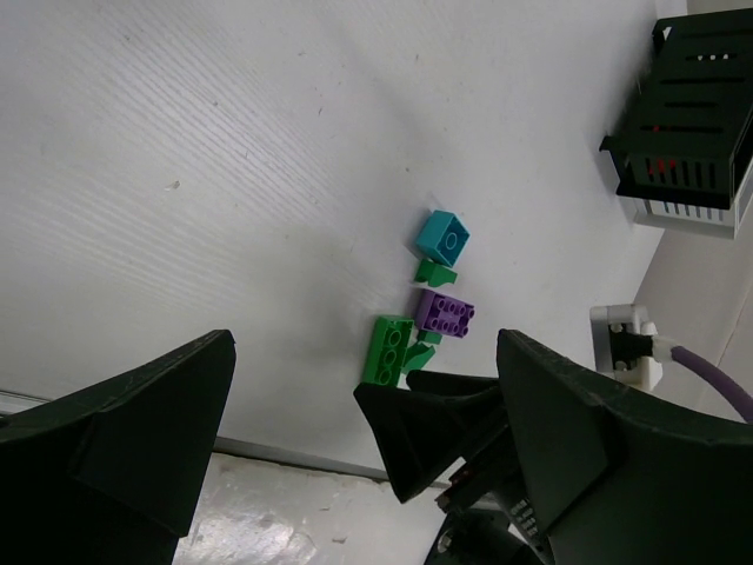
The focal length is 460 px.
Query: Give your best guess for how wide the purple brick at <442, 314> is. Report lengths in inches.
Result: 1.2
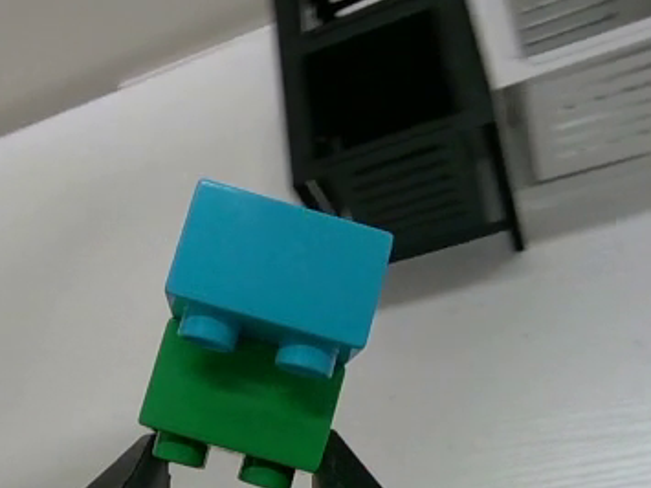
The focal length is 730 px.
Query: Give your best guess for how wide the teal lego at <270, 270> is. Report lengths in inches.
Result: 0.9
